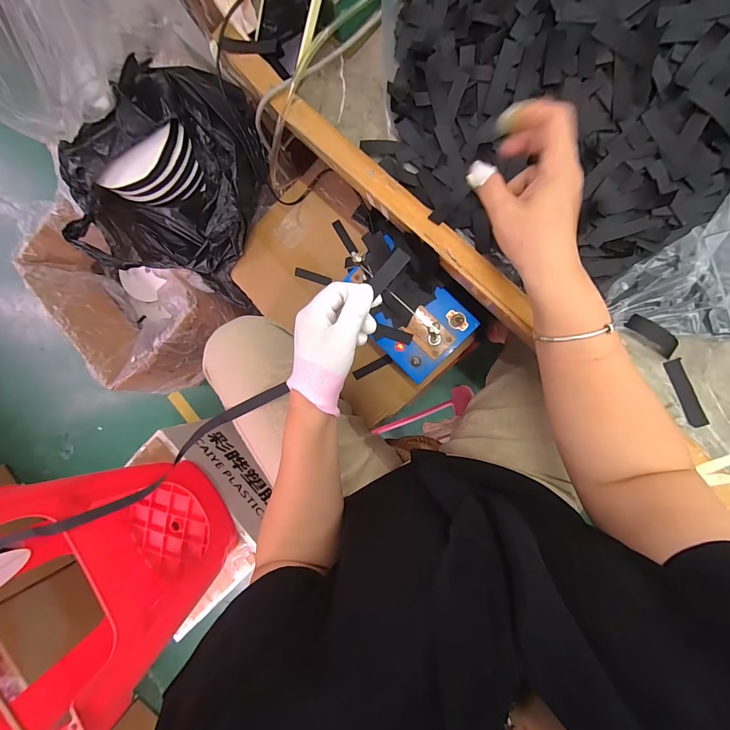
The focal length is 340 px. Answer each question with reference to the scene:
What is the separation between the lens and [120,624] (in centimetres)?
44.8

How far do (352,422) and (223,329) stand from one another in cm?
22.7

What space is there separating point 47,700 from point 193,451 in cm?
47.1

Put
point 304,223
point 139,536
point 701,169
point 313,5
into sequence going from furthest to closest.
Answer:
point 139,536 > point 304,223 > point 313,5 > point 701,169

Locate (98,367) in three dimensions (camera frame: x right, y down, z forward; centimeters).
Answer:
(-69.5, 0.7, 87.9)

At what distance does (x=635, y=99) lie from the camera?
0.329 meters

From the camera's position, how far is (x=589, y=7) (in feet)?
1.132

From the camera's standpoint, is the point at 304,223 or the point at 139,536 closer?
the point at 304,223

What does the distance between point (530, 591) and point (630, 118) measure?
17.33 inches

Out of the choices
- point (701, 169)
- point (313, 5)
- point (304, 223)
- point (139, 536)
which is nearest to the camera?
point (701, 169)

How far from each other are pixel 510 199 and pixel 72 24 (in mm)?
512

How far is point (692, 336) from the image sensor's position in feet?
1.126

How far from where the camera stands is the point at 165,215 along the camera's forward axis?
621mm

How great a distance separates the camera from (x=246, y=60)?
0.397m

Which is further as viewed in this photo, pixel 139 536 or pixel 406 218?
pixel 139 536

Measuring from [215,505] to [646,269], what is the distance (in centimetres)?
89.5

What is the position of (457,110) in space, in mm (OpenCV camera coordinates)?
(100, -276, 366)

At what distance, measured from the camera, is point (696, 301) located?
1.077ft

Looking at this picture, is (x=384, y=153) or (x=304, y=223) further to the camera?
(x=304, y=223)

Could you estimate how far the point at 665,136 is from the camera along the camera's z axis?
1.094 feet

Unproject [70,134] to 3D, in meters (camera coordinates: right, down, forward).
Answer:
(-0.403, -0.316, 0.461)

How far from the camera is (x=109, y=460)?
134.7 centimetres

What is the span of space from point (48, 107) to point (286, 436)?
579 millimetres
